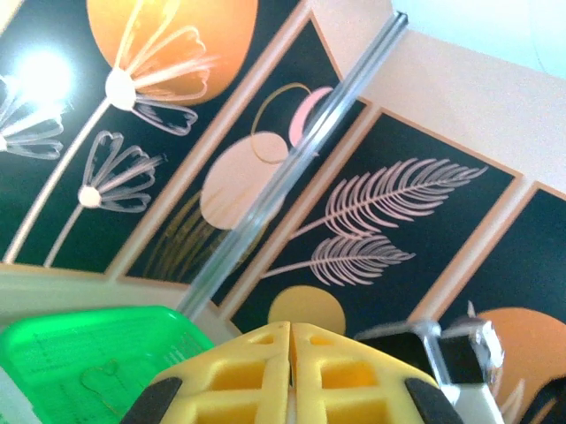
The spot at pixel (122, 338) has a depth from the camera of 620 mm.
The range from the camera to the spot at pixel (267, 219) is 861 mm.
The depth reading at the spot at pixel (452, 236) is 683 mm.
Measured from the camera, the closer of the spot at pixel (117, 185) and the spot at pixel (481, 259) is the spot at pixel (117, 185).
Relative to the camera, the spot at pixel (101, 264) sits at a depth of 622 mm.
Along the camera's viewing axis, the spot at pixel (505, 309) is 618 mm out.
